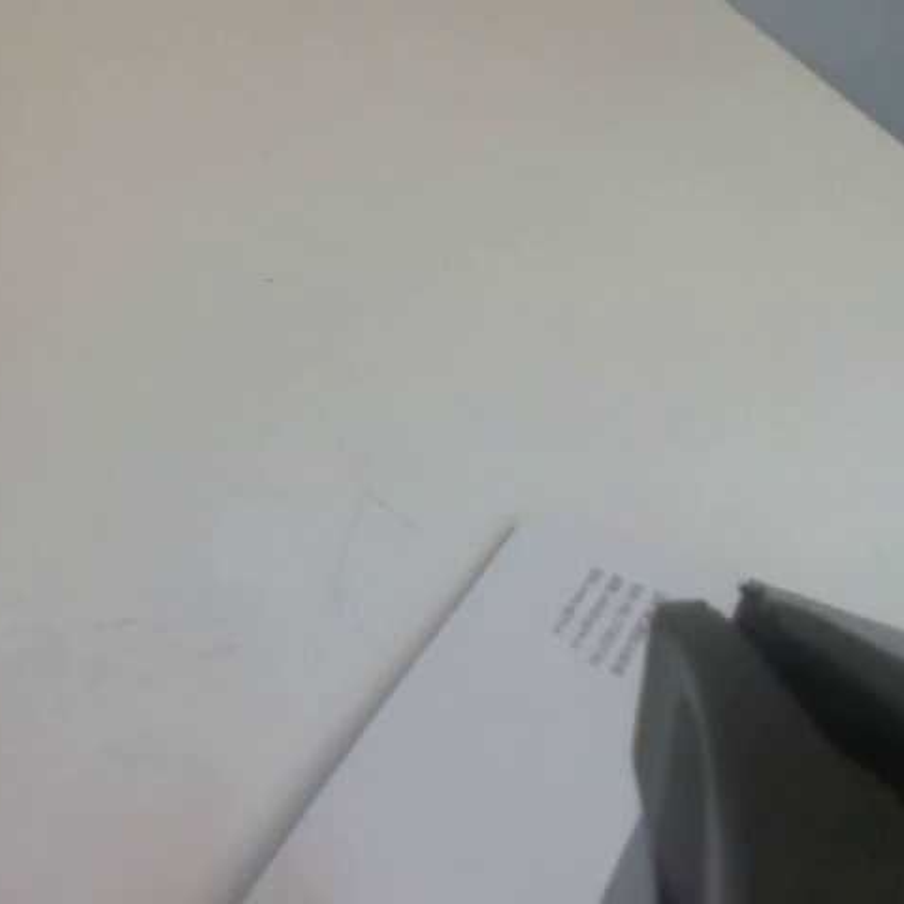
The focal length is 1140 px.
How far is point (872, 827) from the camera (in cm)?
7.4
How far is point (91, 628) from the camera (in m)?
0.292
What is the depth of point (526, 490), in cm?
32.1
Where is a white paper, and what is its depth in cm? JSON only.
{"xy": [494, 756], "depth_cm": 25.5}
